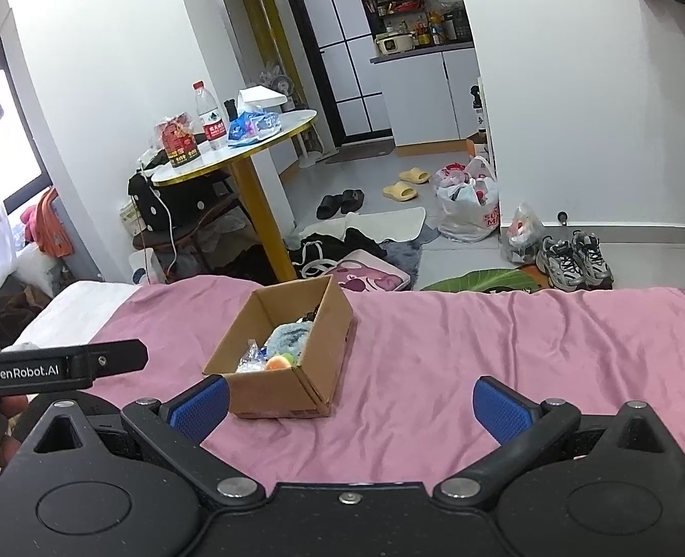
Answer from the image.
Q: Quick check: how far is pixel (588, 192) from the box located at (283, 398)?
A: 1310 mm
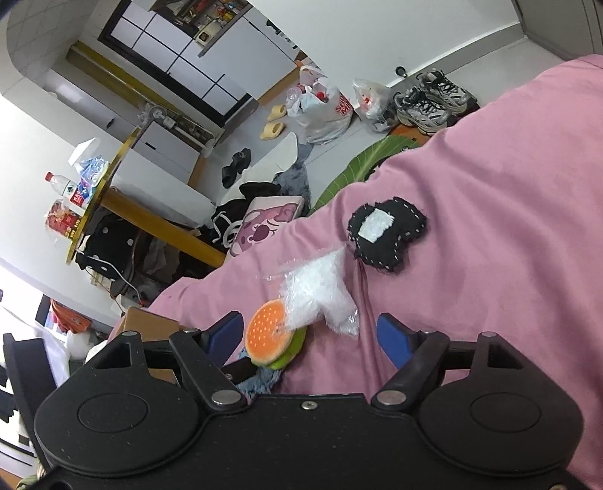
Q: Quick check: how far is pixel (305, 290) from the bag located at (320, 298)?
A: 15 mm
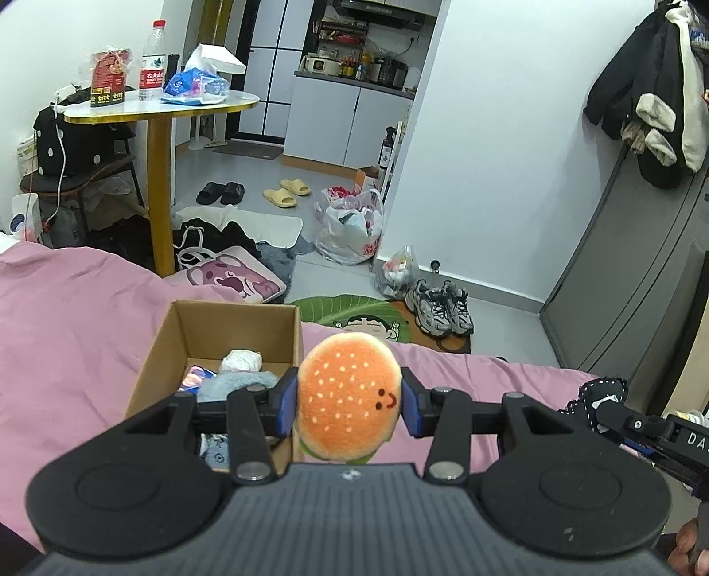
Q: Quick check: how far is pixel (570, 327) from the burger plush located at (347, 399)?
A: 1473 mm
